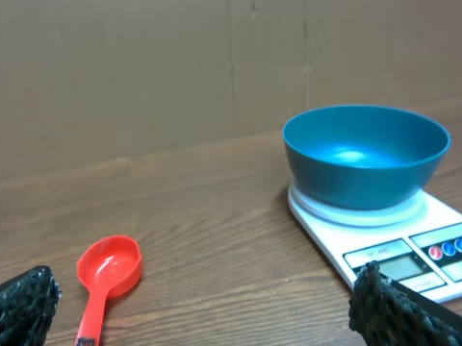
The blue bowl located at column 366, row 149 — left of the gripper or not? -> nope
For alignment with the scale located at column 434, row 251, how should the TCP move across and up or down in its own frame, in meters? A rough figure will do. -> right 0.21 meters, down 0.12 meters
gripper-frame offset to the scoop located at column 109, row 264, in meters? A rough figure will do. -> left 0.11 meters, down 0.16 meters, forward 0.19 meters
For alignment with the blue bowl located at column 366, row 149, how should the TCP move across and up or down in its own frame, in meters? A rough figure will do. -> right 0.21 meters, down 0.08 meters
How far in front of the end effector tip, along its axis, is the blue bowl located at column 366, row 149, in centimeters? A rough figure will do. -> 31 centimeters
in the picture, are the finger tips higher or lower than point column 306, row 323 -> higher
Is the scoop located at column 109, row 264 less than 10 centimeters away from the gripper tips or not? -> nope
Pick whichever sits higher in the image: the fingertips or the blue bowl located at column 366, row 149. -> the blue bowl located at column 366, row 149
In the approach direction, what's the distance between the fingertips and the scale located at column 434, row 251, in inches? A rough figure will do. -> 6 inches
